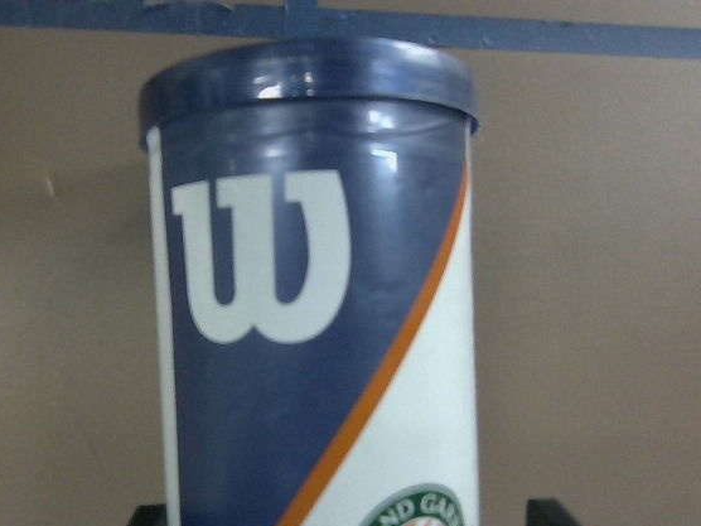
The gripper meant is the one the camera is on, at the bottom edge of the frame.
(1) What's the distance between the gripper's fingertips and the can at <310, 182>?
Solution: 9.9 cm
